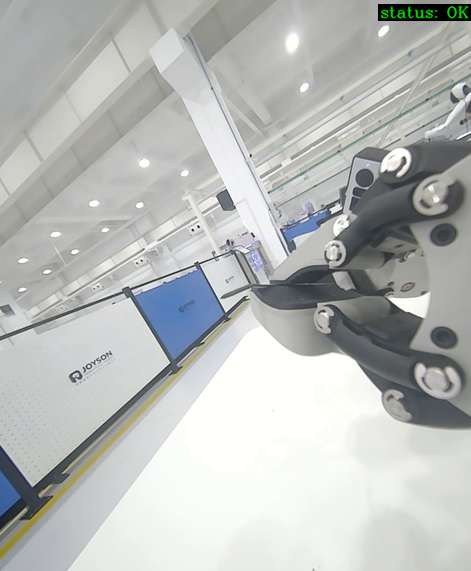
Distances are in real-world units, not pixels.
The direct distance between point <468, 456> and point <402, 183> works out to 27 cm.
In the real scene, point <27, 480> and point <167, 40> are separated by 570 cm, point to point.
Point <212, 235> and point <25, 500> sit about 600 cm from each other.
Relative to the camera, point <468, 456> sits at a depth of 19 cm.
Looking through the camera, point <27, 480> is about 168 cm away.
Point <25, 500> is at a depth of 161 cm.
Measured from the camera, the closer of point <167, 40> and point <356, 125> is point <167, 40>.
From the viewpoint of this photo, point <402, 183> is 8 cm away.
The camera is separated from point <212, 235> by 691 cm.
